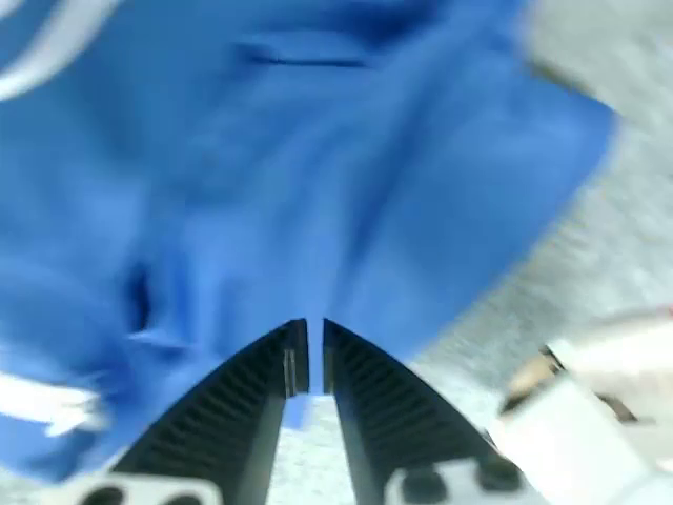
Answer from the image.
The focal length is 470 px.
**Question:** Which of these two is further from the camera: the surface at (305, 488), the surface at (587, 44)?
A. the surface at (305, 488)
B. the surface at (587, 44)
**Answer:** A

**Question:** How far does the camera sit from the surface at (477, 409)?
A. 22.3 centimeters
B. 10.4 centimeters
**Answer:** A

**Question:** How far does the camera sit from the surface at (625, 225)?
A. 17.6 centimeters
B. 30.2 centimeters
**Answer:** A

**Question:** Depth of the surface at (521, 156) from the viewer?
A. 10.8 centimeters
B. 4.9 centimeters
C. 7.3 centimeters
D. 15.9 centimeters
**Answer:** D

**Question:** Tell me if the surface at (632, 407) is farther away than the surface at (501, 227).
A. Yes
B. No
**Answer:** A

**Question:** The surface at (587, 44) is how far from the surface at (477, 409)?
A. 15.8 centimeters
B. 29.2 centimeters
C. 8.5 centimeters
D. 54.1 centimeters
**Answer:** A

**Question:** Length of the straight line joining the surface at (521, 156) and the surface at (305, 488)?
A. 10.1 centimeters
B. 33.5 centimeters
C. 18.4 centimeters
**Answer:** C

